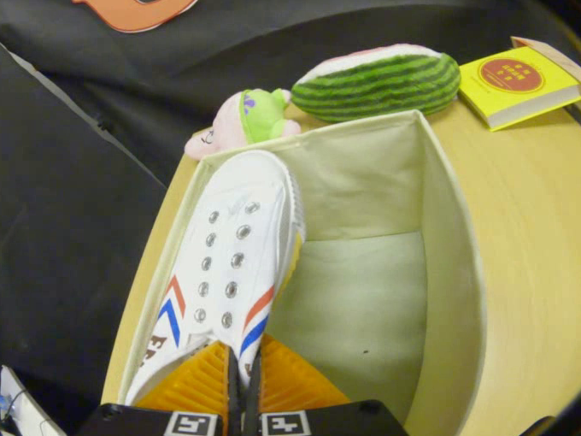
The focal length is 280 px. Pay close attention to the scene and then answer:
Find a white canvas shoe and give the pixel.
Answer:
(225, 265)

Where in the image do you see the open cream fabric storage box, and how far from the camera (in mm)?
[452,273], 150 mm

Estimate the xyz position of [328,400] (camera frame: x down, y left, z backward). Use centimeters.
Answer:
(7.5, -1.8, -7.8)

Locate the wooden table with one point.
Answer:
[542,197]

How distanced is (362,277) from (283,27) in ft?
1.93

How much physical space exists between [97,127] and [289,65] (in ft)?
2.00

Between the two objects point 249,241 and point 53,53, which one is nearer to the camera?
point 249,241

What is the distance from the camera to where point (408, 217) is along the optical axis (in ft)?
0.86

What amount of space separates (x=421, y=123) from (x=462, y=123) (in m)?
0.32

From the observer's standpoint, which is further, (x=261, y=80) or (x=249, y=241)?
(x=261, y=80)

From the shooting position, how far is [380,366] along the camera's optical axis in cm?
20.6

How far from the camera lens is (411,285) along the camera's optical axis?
0.25 m

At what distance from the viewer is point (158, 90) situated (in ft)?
1.93

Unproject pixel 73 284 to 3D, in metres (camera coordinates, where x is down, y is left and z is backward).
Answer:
(0.224, 0.624, -0.595)

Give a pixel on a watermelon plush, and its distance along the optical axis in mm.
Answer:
[378, 83], 336 mm

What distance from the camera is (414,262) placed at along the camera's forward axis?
0.859ft

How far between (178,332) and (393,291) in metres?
0.20

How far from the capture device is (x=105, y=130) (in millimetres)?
682

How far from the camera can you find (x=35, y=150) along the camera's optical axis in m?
0.47

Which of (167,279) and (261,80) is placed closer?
(167,279)

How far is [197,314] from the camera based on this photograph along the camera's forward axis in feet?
0.43
